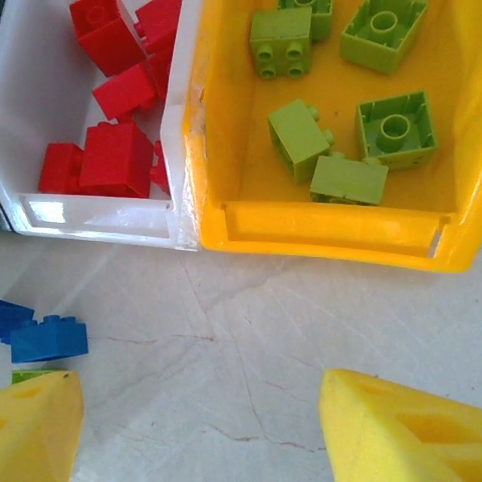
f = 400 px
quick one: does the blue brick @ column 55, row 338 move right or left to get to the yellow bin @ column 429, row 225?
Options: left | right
right

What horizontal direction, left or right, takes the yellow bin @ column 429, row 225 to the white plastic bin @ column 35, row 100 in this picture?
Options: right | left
left

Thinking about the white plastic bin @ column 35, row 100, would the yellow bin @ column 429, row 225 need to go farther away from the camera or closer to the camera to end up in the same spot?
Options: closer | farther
farther

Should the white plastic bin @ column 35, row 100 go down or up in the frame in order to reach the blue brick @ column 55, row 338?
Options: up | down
down

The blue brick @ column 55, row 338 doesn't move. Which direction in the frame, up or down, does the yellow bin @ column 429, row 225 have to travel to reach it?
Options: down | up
down

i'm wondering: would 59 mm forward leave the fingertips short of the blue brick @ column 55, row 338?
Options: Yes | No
Yes

